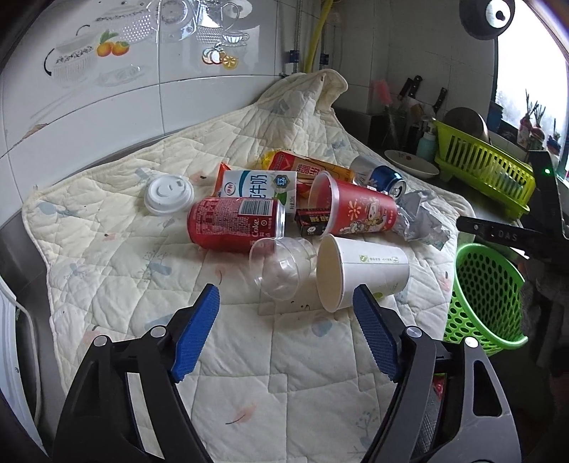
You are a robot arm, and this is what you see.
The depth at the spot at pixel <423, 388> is 4 centimetres.
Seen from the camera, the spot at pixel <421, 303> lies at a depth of 22 centimetres.
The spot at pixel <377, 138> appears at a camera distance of 75 centimetres.
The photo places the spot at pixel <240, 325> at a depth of 19 centimetres.
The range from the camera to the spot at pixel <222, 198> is 25 centimetres.
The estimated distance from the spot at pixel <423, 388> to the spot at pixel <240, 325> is 18 centimetres.
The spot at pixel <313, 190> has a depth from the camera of 32 centimetres.
